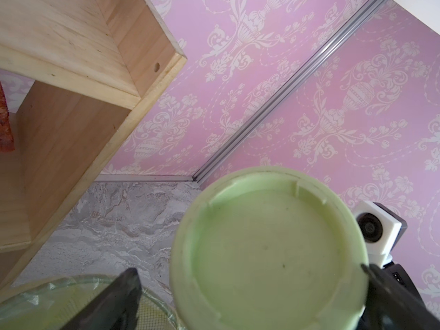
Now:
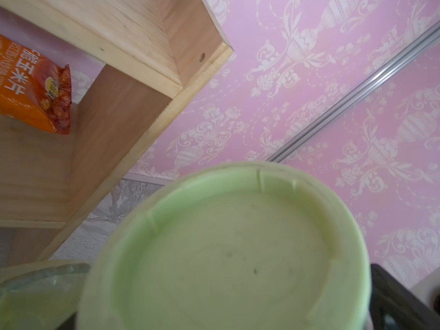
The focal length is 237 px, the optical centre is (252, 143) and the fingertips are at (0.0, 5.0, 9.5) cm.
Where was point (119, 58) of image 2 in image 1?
[72, 80]
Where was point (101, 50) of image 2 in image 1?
[51, 75]
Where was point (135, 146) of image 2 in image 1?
[98, 157]
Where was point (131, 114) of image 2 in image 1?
[87, 125]
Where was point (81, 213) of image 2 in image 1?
[47, 229]
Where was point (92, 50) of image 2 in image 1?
[42, 76]
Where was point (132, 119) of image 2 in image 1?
[89, 130]
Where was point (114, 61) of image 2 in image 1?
[67, 84]
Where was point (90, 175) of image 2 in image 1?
[50, 190]
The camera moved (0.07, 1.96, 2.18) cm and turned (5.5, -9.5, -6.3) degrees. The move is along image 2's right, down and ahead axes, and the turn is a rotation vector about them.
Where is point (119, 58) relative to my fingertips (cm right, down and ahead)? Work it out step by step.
In image 1: (72, 80)
Lens distortion: small
Corrected for the turn = (72, 80) rotated by (-5.5, 9.5, 6.3) degrees = (136, 94)
Disparity in y = 94 - 58 = 36 px
Pixels from centre = 94 - 143 = -49 px
Depth = (focal length · move down - pixels from centre · move ahead) / disparity = (237 · 1.96 - (-49) · 2.18) / 36 = (464.52 - (-106.82)) / 36 = 571.34 / 36 = 15.9 cm
Right of the camera ≈ -9.0 cm
Down from the camera ≈ -5.4 cm
From the fingertips = (right, down, depth) - fingertips = (-9.0, -5.4, 15.9) - (0.0, 5.0, 9.5) = (-9.0, -10.4, 6.4) cm
Would closing now pinch that exact spot? no
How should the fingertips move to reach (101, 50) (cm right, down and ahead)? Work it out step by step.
In image 1: (51, 75)
Lens distortion: small
Corrected for the turn = (51, 75) rotated by (-5.5, 9.5, 6.3) degrees = (120, 88)
Disparity in y = 88 - 50 = 38 px
Pixels from centre = 88 - 143 = -55 px
Depth = (focal length · move down - pixels from centre · move ahead) / disparity = (237 · 1.96 - (-55) · 2.18) / 38 = (464.52 - (-119.9)) / 38 = 584.42 / 38 = 15.4 cm
Right of the camera ≈ -9.9 cm
Down from the camera ≈ -5.7 cm
From the fingertips = (right, down, depth) - fingertips = (-9.9, -5.7, 15.4) - (0.0, 5.0, 9.5) = (-9.9, -10.7, 5.9) cm
Would closing now pinch that exact spot? no
